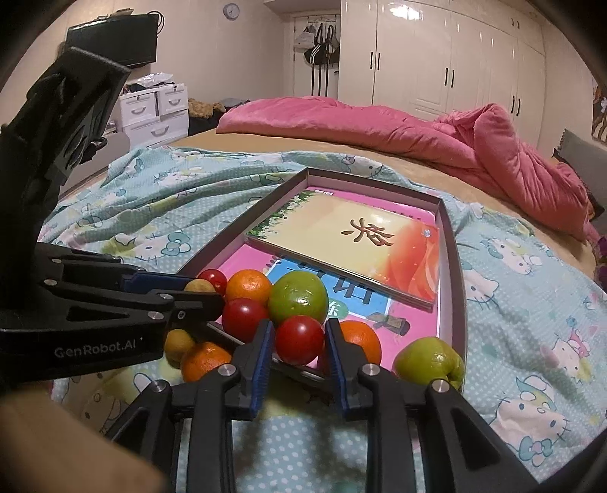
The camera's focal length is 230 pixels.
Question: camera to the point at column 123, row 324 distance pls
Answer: 6.1 cm

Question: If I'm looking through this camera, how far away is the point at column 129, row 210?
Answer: 26.8 cm

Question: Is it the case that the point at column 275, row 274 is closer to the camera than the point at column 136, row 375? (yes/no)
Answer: no

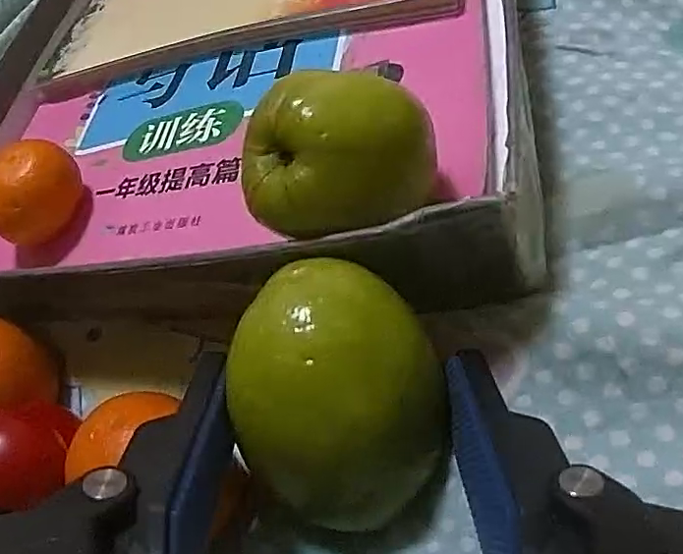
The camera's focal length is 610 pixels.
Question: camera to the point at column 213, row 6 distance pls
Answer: 21.8 cm

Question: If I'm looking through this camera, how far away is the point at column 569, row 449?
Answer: 10.5 cm

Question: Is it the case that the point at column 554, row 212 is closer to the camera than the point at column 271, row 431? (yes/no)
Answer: no

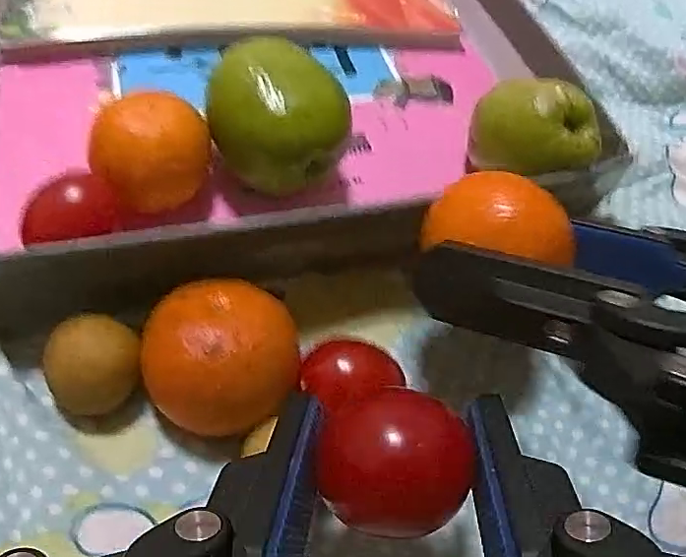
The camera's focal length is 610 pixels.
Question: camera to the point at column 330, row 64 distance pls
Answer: 23.7 cm

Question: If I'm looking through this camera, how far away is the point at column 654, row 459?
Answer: 8.3 cm

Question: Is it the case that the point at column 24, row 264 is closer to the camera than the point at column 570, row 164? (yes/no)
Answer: yes

